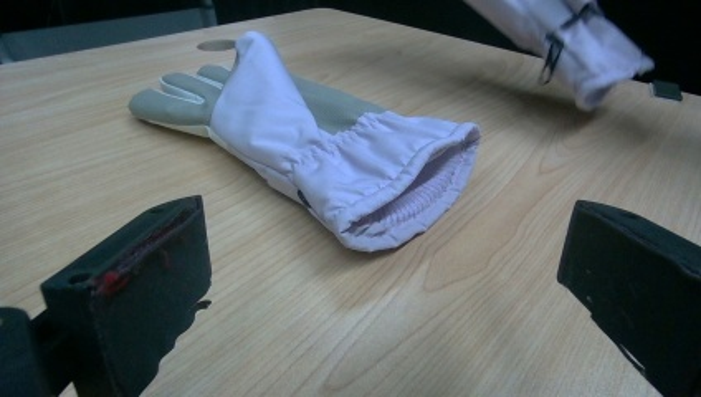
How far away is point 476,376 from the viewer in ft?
0.419

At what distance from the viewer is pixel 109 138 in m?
0.254

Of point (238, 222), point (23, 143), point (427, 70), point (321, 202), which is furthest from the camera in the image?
point (427, 70)

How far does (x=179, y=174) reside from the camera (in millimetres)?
221

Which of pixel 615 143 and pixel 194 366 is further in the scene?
pixel 615 143

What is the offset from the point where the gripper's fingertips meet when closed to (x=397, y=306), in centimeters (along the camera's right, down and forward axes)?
(1.0, 3.8, 3.7)

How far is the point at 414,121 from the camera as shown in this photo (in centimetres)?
20.9

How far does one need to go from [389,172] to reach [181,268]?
118 millimetres

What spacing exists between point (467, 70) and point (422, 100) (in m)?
0.101

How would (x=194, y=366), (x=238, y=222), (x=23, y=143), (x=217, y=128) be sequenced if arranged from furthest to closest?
(x=23, y=143)
(x=217, y=128)
(x=238, y=222)
(x=194, y=366)

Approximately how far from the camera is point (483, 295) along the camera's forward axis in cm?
15.6

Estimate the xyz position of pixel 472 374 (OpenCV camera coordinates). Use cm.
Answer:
(4.4, 6.3, 12.8)

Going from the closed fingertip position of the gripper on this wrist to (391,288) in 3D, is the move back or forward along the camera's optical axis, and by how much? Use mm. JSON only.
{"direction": "forward", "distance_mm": 44}

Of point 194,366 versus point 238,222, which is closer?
point 194,366

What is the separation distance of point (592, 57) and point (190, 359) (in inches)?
12.24

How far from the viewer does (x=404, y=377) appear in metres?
0.127

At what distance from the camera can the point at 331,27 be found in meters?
0.514

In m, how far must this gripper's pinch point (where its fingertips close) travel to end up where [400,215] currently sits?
0.066

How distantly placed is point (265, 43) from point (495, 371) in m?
0.235

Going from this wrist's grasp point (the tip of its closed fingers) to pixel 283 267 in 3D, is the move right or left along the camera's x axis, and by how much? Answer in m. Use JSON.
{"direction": "left", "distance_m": 0.040}

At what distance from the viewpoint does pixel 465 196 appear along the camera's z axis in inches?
8.28

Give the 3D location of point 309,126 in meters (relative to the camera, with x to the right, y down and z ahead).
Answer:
(-0.022, -0.040, 0.198)

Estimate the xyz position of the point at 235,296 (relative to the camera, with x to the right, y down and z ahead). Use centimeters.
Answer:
(-4.9, 4.1, 15.2)

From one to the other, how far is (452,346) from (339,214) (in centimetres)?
6.9

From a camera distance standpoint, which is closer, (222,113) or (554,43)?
(222,113)

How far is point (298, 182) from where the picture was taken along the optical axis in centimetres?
17.5

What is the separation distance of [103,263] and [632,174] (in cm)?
28.3
